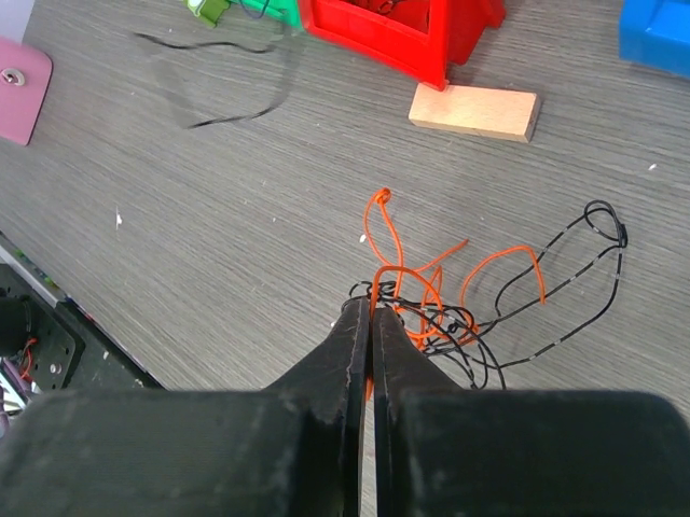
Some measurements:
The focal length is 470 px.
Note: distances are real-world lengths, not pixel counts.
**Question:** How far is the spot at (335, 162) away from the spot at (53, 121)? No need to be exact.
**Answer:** 16 inches.

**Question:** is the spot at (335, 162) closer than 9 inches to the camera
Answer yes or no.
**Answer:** No.

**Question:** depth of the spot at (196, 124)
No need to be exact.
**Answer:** 17 inches.

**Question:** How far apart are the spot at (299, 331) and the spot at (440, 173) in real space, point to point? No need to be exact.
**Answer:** 6 inches.

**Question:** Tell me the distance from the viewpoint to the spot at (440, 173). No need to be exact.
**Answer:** 11 inches.

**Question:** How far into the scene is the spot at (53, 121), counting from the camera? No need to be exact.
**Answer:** 22 inches.

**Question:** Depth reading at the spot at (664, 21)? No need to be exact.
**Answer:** 7 inches.

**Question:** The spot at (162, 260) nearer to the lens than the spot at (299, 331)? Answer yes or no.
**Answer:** No.

